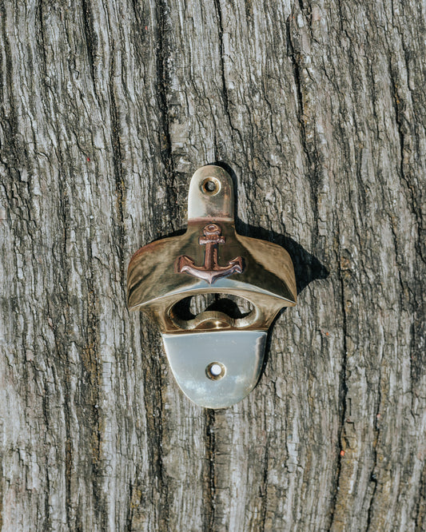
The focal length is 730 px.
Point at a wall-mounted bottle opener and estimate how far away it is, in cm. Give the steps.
Pixel: (211, 268)
Edges: (206, 168), (218, 407)
Size in the image = sqrt((218 - 206)^2 + (407 - 168)^2) = 239 px
Physical size ≈ 10.4 cm
Depth = focal length * physical size / size in the image = 730 * 10.4 / 239 = 31.8 cm
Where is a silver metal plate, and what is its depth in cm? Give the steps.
Pixel: (220, 354)
Edges: (170, 366), (261, 363)
Size in the image = sqrt((261 - 170)^2 + (366 - 363)^2) = 91 px
Physical size ≈ 4.1 cm
Depth = focal length * physical size / size in the image = 730 * 4.1 / 91 = 32.9 cm
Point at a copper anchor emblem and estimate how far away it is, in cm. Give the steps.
Pixel: (209, 258)
Edges: (177, 272), (224, 243)
Size in the image = sqrt((224 - 177)^2 + (272 - 243)^2) = 55 px
Physical size ≈ 2.3 cm
Depth = focal length * physical size / size in the image = 730 * 2.3 / 55 = 30.5 cm
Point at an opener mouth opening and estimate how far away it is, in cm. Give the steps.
Pixel: (213, 312)
Edges: (169, 313), (257, 311)
Size in the image = sqrt((257 - 169)^2 + (313 - 311)^2) = 88 px
Physical size ≈ 4.0 cm
Depth = focal length * physical size / size in the image = 730 * 4.0 / 88 = 33.2 cm
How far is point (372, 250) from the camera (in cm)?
33.3
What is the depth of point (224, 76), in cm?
32.5
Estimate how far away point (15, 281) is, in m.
0.324
